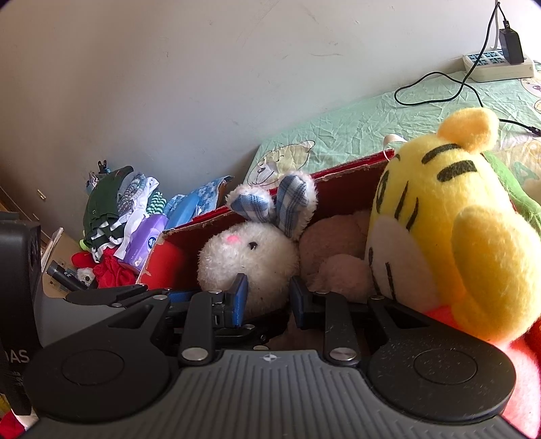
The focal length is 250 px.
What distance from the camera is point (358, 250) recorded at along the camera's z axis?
14.8 centimetres

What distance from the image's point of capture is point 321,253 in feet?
0.518

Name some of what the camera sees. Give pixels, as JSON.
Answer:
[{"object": "tissue pack", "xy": [145, 243]}]

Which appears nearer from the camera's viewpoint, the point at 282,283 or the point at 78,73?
the point at 282,283

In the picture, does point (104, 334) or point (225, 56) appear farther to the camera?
point (225, 56)

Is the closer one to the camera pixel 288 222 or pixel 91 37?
pixel 288 222

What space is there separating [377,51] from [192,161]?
59.8 centimetres

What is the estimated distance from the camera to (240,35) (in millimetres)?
439

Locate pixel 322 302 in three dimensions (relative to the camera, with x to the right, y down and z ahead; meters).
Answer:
(0.021, 0.033, 0.097)

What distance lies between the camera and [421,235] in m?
0.077

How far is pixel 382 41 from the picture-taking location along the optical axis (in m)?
0.386

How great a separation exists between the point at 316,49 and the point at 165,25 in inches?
14.07

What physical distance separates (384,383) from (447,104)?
1.536 feet

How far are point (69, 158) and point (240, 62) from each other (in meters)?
0.893

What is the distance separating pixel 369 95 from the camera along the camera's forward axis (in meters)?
0.487

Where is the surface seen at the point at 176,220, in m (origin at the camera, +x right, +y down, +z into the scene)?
(-0.229, 0.002, 0.582)

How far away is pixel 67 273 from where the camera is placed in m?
0.697

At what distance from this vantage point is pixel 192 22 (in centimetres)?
41.7
